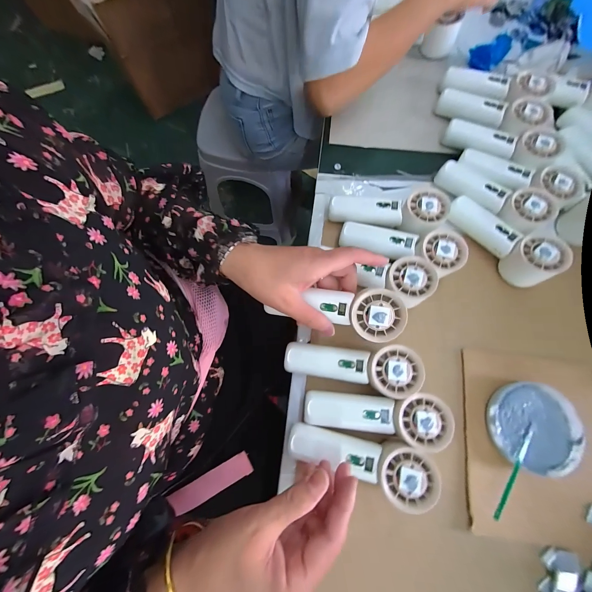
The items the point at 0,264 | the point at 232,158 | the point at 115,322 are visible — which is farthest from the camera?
the point at 232,158

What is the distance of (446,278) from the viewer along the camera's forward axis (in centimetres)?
37.3

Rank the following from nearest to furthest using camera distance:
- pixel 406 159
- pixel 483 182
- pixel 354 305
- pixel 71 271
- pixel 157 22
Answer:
pixel 71 271 → pixel 354 305 → pixel 483 182 → pixel 406 159 → pixel 157 22

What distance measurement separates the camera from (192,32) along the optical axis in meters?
1.123

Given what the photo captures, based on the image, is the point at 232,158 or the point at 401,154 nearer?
the point at 401,154

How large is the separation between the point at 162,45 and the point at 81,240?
4.917 ft

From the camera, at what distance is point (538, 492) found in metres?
0.308

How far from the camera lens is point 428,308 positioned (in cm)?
37.6

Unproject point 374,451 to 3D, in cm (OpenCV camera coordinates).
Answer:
(8.6, 17.1, 28.7)

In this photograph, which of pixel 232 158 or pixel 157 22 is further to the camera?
pixel 157 22

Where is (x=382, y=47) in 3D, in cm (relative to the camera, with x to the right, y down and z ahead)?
(11.9, -34.3, 36.0)

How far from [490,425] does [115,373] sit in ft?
1.308

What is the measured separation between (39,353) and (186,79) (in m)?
1.568

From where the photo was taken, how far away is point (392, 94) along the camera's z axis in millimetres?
457

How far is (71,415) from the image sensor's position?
0.519ft

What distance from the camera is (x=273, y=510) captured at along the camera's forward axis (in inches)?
8.19

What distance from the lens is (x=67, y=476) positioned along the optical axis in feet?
0.565

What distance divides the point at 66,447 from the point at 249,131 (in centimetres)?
65.8

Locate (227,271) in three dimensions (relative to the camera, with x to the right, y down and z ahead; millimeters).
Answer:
(-72, -25, 274)

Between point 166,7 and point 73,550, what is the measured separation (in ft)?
5.362

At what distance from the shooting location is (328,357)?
1.040 ft

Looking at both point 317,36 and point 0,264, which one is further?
point 317,36

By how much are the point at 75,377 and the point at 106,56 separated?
2.100 m
